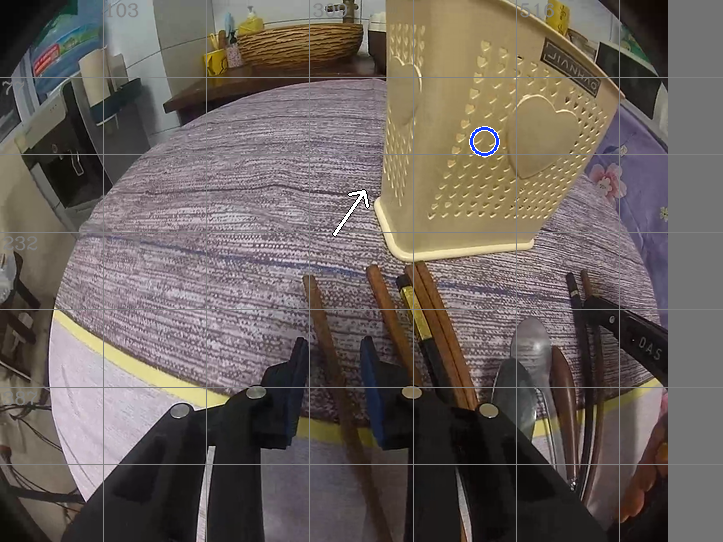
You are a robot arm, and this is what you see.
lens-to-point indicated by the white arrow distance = 19.4 centimeters
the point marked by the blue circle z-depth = 8.5 centimeters
